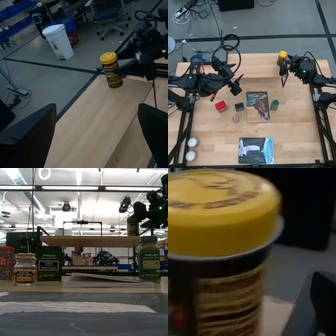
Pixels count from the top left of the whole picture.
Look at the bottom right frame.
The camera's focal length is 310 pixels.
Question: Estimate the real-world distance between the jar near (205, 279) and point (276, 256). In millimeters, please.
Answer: 1941 millimeters.

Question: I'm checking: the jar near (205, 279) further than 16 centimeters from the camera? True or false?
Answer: False.

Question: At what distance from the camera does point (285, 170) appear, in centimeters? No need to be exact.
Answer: 187 centimeters.

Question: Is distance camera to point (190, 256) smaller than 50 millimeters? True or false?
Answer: False.

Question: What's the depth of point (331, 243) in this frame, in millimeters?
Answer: 2204 millimeters.

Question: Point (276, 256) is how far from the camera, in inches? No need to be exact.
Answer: 80 inches.

